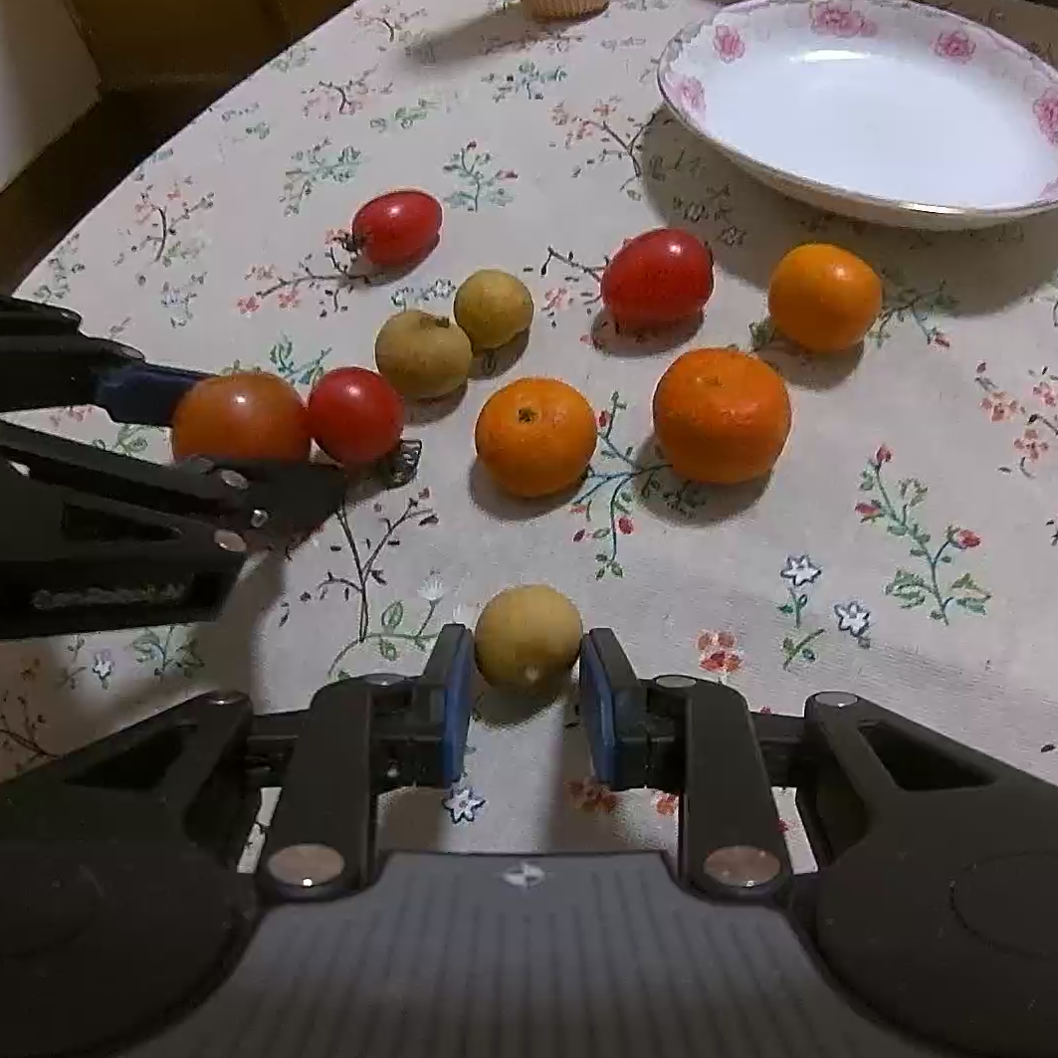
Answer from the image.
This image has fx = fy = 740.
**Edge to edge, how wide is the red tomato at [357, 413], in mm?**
The estimated width of the red tomato at [357, 413] is 27 millimetres.

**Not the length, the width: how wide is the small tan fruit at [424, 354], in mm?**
The real width of the small tan fruit at [424, 354] is roughly 30 millimetres.

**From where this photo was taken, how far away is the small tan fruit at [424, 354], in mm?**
In this image, the depth of the small tan fruit at [424, 354] is roughly 218 millimetres.

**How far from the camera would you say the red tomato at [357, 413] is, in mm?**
From where the picture was taken, the red tomato at [357, 413] is about 206 millimetres away.

